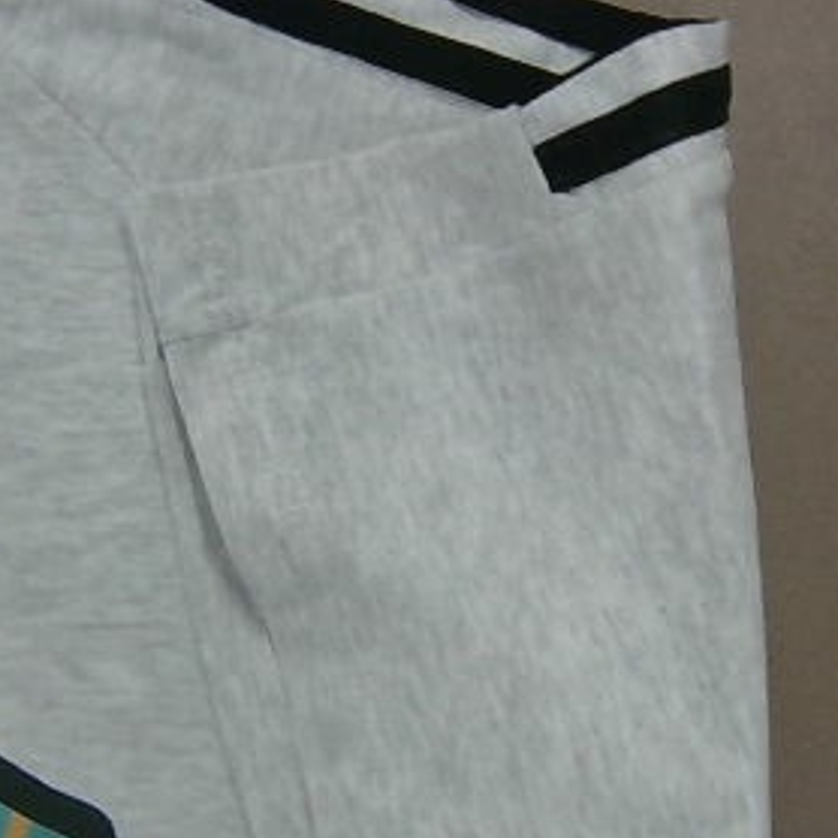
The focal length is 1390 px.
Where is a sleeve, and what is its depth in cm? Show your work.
Location: (459, 390)
Edges: (266, 673), (762, 636)
Span in pixels = √((762 - 266)² + (673 - 636)²) = 497 px
Physical span ≈ 10.4 cm
Depth = focal length × physical span / span in pixels = 1390 × 10.4 / 497 = 29.1 cm
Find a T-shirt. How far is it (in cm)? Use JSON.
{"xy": [119, 456], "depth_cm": 30.7}
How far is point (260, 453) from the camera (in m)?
0.297
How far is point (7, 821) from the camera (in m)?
0.298
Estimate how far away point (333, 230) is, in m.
0.307
